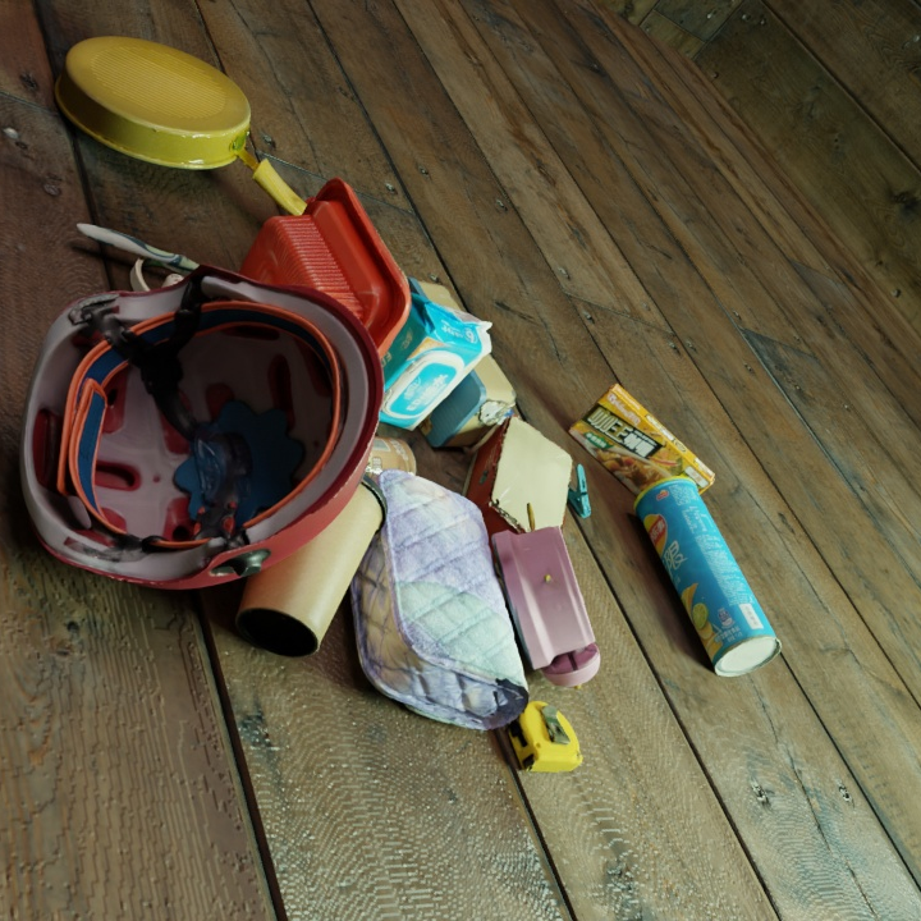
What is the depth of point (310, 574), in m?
0.799
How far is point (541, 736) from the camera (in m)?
0.910
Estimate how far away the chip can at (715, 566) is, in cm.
122.3
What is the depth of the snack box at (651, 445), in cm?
132.1
